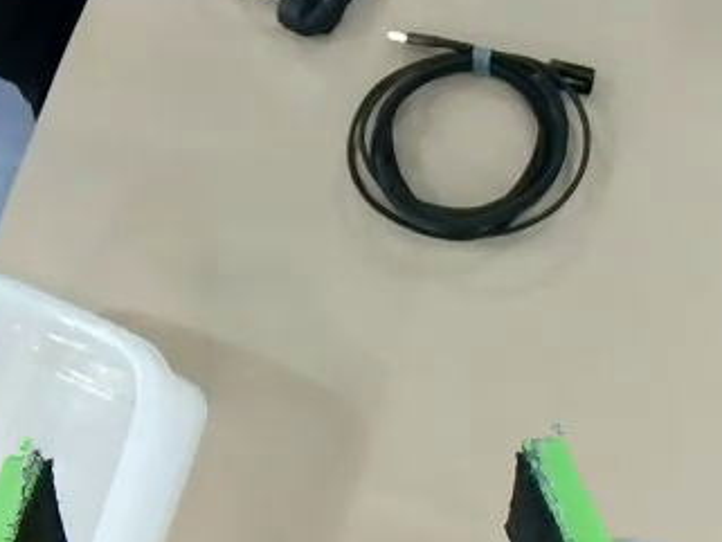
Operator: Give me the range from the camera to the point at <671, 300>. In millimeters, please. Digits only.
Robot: 471
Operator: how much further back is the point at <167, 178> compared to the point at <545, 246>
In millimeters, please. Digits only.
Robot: 75
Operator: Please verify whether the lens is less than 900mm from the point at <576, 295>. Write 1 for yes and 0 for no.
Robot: 1
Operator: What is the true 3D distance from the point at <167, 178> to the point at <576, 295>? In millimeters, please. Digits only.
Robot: 295
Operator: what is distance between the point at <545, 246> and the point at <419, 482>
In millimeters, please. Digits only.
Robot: 163
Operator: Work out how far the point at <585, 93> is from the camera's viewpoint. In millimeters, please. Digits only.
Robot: 506
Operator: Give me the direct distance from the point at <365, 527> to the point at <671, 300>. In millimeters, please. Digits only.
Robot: 231
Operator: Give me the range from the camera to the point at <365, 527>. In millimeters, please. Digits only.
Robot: 487
